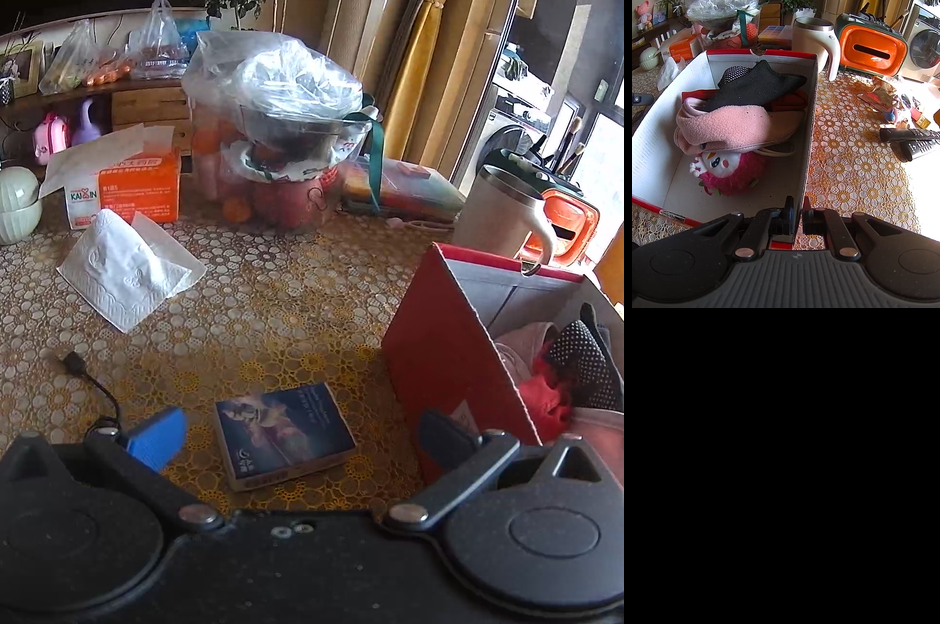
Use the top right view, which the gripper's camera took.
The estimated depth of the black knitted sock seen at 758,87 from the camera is 21 cm.
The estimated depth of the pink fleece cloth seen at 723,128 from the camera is 16 cm.
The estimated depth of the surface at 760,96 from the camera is 21 cm.
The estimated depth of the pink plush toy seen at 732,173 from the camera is 18 cm.
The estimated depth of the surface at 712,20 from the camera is 33 cm.
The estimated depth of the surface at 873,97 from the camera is 34 cm.
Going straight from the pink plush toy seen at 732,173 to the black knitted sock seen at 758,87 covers 11 cm.
